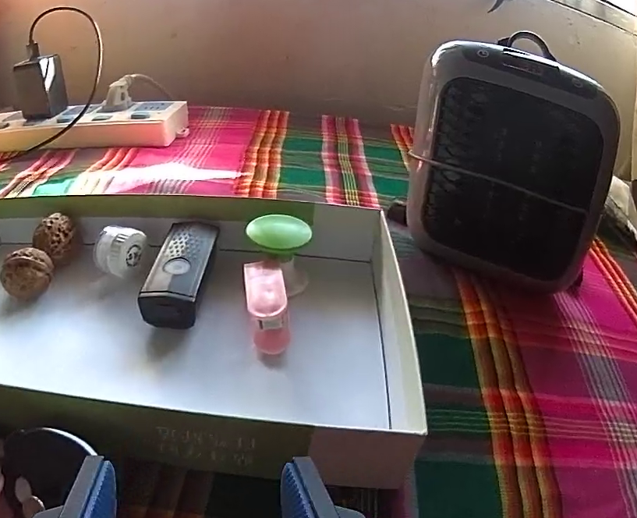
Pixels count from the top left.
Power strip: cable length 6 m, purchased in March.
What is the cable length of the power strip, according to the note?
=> 6 m
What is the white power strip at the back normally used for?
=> It supplies mains power to several plugged-in devices at once.
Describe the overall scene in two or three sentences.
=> A shallow open box with a few small objects in it sits on a brightly coloured plaid cloth. A dark, rounded device with a grille-like front stands to the right, and a power strip with plugs in it is at the back left. Blue-padded gripper fingers show at the bottom edge.
Of the dark heater at column 514, row 169 and pixel column 145, row 383, which sits deeper in the scene?
=> The dark heater at column 514, row 169
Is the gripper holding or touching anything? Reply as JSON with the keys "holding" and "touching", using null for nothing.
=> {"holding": null, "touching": null}
